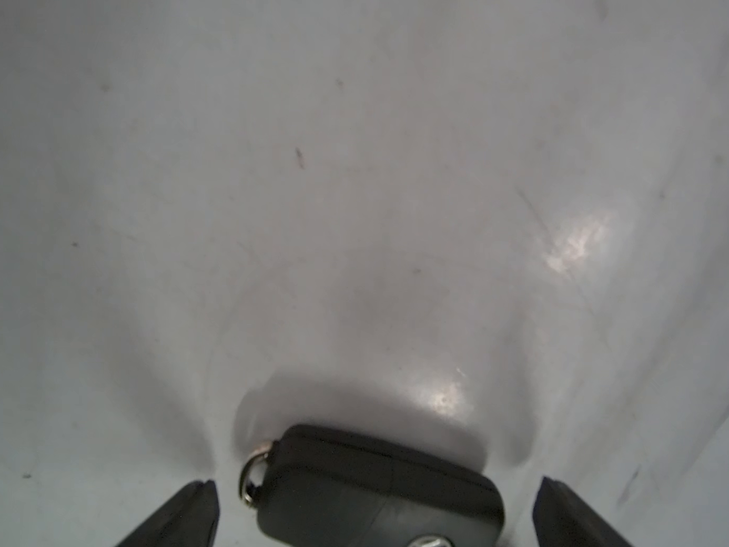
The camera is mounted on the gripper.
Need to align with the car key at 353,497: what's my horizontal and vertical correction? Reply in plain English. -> The gripper is lined up with the car key at 353,497 once it moves 7 millimeters to the left and 7 millimeters up.
